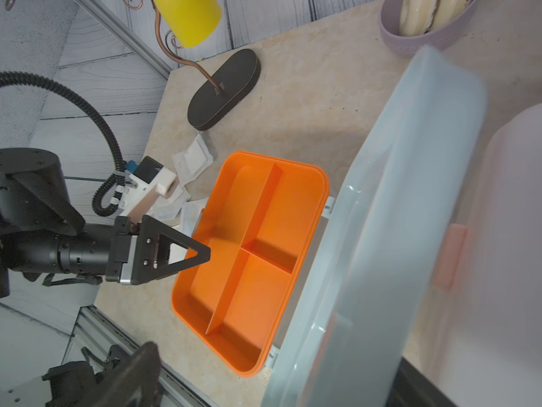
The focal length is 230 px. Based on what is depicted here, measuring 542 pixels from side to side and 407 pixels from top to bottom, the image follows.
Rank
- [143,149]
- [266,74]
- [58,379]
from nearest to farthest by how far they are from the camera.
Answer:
[58,379], [266,74], [143,149]

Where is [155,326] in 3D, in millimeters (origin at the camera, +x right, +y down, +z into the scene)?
(-246, 244, 470)

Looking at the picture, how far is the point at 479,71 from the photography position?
306 mm

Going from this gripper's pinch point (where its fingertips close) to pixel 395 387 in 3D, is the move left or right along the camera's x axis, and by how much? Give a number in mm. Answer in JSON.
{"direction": "right", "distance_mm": 42}

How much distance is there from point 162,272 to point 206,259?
0.153 ft

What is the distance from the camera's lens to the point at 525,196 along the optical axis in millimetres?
137

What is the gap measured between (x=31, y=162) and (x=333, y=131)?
380 millimetres

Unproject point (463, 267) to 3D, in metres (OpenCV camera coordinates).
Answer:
(0.127, 0.040, 0.152)

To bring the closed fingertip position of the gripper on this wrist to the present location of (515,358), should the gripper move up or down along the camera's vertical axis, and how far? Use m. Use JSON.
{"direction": "down", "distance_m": 0.021}

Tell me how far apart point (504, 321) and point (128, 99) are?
875mm

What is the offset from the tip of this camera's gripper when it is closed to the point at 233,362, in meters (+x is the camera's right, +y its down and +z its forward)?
(-0.040, 0.110, 0.153)

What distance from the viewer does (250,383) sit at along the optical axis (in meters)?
0.34

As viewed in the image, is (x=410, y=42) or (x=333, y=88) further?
(x=333, y=88)

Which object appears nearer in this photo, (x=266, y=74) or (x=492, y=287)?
(x=492, y=287)

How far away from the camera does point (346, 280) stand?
0.220 feet

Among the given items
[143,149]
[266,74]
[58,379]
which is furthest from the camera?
[143,149]

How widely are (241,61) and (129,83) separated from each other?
1.286ft

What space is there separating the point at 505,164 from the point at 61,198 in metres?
0.36

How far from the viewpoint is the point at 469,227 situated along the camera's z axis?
0.528ft

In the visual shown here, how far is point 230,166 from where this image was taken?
307 mm

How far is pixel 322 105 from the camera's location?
16.36 inches

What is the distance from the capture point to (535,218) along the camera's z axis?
0.432ft

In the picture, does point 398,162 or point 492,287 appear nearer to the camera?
point 398,162

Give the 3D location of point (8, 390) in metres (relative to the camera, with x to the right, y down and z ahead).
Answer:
(-0.386, 0.256, 0.313)

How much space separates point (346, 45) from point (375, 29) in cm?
4.8

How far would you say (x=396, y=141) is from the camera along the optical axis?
0.237 feet

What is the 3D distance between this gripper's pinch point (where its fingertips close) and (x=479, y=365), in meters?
0.12
